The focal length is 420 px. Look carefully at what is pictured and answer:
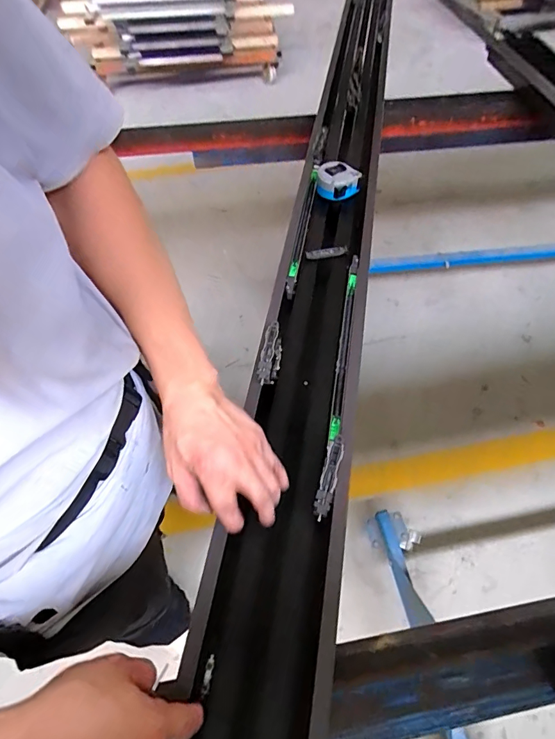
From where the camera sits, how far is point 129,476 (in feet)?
1.27

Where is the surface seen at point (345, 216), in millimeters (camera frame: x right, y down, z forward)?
(134, -304, 823)

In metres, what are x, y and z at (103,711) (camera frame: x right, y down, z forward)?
(-0.122, 0.240, 0.291)

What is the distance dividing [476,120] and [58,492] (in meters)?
1.13

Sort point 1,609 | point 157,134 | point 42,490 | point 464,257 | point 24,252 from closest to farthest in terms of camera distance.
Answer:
point 24,252, point 42,490, point 1,609, point 157,134, point 464,257

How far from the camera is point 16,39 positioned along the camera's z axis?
0.26m

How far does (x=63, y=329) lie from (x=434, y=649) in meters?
0.46

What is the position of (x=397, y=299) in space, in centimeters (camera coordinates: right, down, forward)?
(48.5, -28.4, 168.4)

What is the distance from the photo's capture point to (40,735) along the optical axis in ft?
0.89

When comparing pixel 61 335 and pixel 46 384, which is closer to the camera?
pixel 46 384

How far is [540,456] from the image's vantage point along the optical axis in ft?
4.55

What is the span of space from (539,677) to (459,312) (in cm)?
147.8

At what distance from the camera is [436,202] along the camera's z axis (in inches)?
85.14

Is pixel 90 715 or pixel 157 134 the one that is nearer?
pixel 90 715

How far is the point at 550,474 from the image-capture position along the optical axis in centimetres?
135.3

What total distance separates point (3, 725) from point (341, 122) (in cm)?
111.1

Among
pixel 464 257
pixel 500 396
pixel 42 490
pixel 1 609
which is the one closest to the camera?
pixel 42 490

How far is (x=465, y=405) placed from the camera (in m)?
1.58

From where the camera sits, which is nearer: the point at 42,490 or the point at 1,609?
the point at 42,490

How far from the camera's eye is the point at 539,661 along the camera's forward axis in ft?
1.49

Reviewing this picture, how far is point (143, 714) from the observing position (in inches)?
11.88

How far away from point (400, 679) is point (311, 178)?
79.2 cm

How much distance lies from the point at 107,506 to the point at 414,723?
377 millimetres
